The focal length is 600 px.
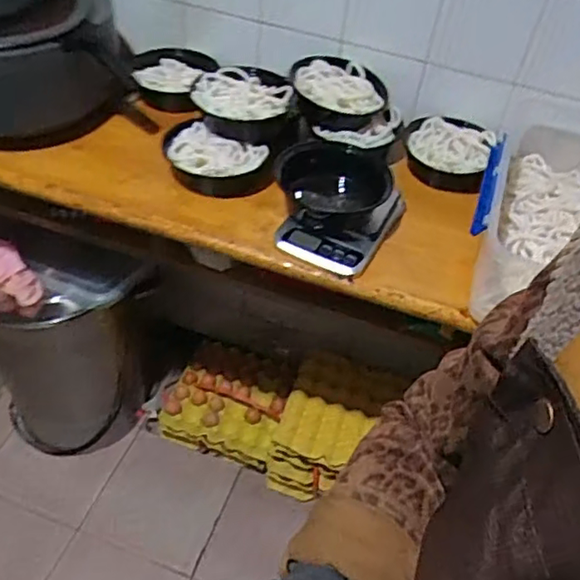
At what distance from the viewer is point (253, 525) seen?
5.021ft

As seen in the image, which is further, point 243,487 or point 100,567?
point 243,487

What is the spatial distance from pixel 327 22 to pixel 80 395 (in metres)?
1.10

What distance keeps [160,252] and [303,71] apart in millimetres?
417

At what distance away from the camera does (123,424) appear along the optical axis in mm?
1709

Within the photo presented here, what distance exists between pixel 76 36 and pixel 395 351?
1058 mm

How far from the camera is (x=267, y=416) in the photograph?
1649 millimetres

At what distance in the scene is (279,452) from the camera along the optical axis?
4.972ft

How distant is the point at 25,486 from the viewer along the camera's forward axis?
155.4cm

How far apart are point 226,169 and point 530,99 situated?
54.1 cm

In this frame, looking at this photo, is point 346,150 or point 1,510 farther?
point 1,510

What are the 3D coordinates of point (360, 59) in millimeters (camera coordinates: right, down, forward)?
(127, -418, 1091)

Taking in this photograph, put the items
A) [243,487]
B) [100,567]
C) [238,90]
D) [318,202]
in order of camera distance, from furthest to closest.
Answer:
[243,487]
[100,567]
[238,90]
[318,202]

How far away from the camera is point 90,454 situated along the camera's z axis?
1.66m

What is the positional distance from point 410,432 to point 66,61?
0.80 meters

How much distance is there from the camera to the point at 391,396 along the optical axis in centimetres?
157.1

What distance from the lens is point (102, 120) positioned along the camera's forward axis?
3.521 ft

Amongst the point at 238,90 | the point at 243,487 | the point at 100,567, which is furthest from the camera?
the point at 243,487

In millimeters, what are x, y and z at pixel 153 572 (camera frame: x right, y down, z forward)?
(-331, 685, 1457)

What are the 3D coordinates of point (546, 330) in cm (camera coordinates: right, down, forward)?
(10.5, 1.7, 24.8)

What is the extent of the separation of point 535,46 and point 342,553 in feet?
3.06

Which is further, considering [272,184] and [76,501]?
[76,501]

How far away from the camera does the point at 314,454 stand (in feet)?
4.84
